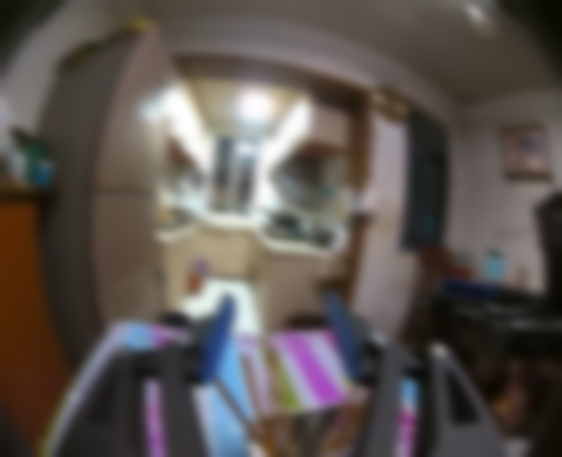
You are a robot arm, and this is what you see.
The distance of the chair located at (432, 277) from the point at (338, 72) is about 1.86 m.
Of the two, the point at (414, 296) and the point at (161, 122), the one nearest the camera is the point at (161, 122).
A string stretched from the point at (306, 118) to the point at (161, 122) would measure 1.17 m.
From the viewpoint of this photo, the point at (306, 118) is 1.57 m away.
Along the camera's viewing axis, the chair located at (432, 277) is 1.58 m out.
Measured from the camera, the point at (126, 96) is 0.49 m away.
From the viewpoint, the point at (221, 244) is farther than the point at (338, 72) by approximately 1.71 m.
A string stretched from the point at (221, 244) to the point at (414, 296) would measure 2.42 m.
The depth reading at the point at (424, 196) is 1.62 m.
